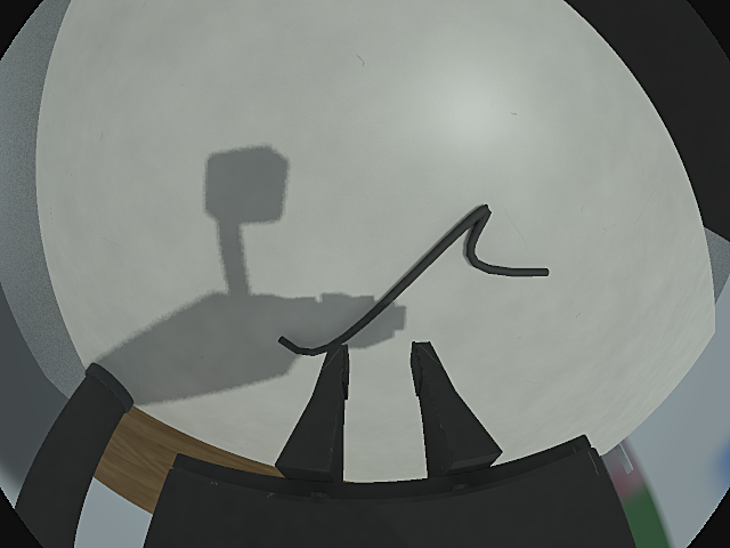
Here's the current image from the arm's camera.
more distant: the surface at (374,201) or the surface at (229,292) - The surface at (229,292)
more distant: the surface at (424,469) or the surface at (91,223) - The surface at (424,469)
distance camera to the surface at (500,305) - 158 millimeters
